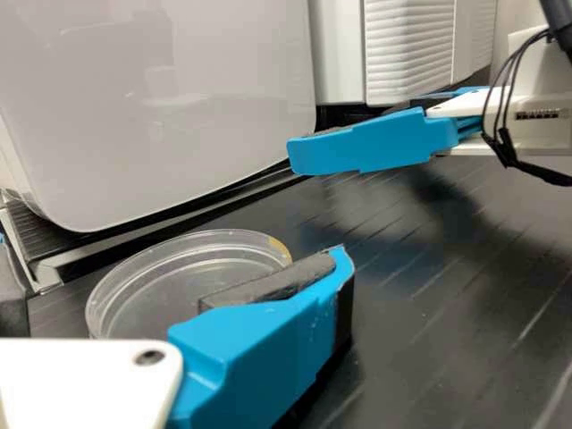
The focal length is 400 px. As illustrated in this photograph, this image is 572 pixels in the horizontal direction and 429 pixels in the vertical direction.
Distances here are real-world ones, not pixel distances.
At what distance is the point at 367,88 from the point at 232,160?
6.18 inches

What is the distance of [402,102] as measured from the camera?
385 millimetres

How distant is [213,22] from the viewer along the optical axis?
0.958 feet

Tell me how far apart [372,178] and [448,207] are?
0.08 metres

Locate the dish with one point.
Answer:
(135, 286)

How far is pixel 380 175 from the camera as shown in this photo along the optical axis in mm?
331

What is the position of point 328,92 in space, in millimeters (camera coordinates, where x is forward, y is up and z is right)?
(412, 122, 47)

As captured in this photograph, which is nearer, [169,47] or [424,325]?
[424,325]

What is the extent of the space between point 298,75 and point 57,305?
26.8 centimetres

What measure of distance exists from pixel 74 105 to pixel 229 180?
0.13 meters

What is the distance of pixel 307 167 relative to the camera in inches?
10.75

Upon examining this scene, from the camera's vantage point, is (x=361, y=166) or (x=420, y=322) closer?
(x=420, y=322)

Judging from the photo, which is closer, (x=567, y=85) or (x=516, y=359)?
(x=516, y=359)

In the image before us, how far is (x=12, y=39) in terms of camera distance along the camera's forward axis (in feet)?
0.69

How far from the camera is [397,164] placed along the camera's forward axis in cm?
24.8

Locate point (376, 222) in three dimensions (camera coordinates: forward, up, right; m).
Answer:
(0.251, -0.007, 0.059)

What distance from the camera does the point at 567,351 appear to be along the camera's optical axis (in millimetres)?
138

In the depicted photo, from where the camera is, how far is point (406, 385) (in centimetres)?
13.4
